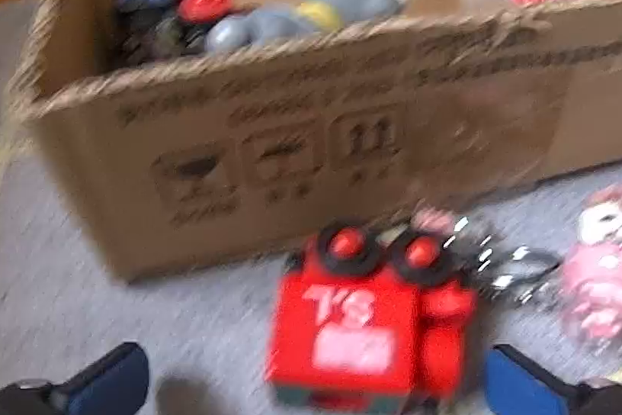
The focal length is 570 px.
**Question:** Which side border of the image, left or right, has less space between it and the cardboard box at column 183, row 162?
**Answer:** left

**Question:** Should someone behind the camera, looking the same way, grab the cardboard box at column 183, row 162 with their right or left hand if they want to reach across their body?
**Answer:** right

